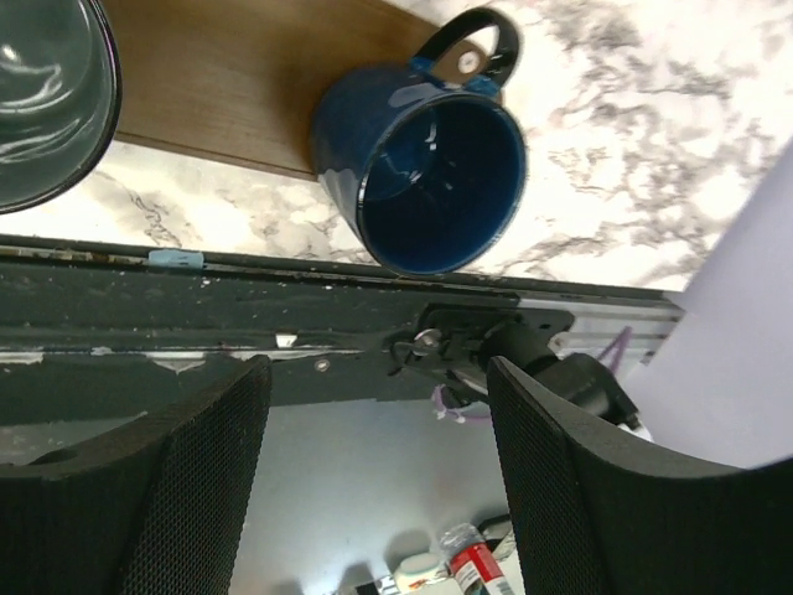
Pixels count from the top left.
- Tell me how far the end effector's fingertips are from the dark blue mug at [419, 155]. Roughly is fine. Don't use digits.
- eighteen centimetres
